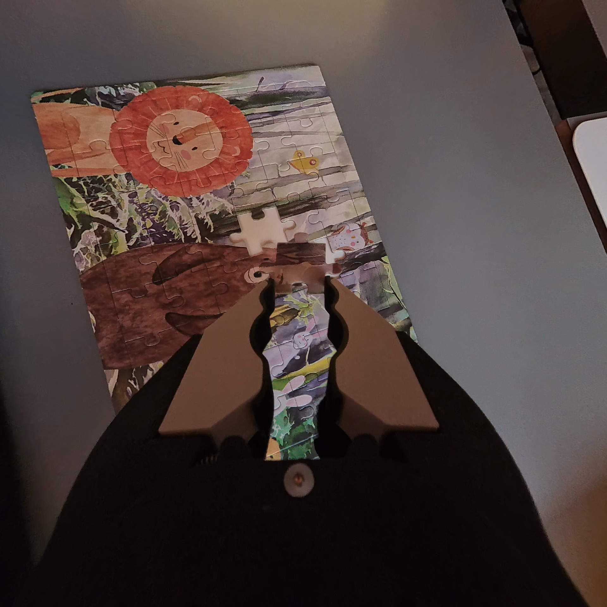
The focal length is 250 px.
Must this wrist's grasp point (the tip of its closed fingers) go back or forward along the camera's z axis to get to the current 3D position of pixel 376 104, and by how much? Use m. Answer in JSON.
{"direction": "forward", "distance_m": 0.074}

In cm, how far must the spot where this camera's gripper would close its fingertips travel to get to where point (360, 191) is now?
11.2

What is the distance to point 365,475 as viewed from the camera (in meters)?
0.051

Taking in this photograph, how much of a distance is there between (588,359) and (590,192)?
0.171 m

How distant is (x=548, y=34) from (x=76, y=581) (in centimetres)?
51.2

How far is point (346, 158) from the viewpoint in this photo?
21.5 centimetres

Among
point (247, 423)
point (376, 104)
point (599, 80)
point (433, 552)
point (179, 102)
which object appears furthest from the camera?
point (599, 80)

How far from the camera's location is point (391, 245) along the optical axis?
211mm

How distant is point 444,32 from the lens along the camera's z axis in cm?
25.3

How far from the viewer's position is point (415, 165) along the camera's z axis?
226 millimetres

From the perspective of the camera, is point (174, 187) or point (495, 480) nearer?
point (495, 480)

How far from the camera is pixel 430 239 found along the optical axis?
218mm

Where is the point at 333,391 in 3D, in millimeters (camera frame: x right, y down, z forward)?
(9, 25, 73)

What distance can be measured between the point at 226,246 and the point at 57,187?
117 millimetres

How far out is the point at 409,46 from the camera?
0.796ft

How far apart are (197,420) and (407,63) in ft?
1.096

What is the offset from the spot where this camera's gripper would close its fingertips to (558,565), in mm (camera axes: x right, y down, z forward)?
(45, 58, -110)

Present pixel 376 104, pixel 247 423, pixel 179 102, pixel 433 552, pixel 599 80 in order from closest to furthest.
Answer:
pixel 433 552, pixel 247 423, pixel 179 102, pixel 376 104, pixel 599 80

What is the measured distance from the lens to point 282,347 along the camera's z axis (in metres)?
0.184

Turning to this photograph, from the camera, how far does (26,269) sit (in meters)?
0.163

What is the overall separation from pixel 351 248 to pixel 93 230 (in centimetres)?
18.4

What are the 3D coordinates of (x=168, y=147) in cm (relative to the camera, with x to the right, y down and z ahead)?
(-10.1, -11.6, 19.0)

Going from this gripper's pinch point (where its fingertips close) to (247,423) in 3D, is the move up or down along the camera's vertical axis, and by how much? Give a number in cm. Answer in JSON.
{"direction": "down", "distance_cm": 4.6}

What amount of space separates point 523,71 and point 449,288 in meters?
0.255

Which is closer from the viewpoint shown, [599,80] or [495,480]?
[495,480]

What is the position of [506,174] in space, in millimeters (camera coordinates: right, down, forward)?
(193, -123, 242)

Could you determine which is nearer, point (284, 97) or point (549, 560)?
point (549, 560)
